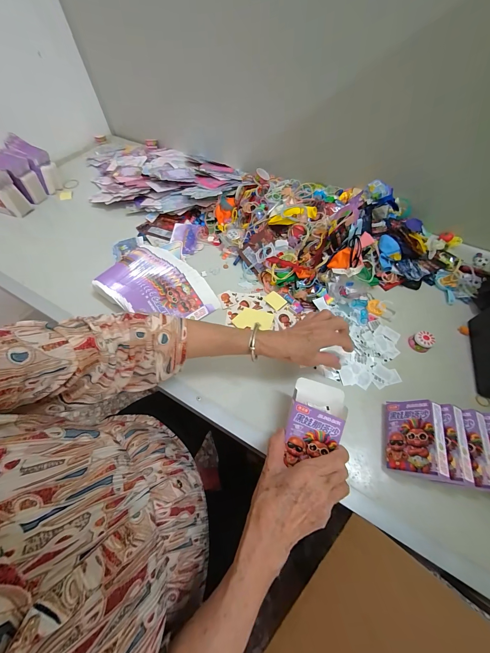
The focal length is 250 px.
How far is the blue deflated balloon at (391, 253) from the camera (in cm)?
51.1
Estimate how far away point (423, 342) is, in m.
0.42
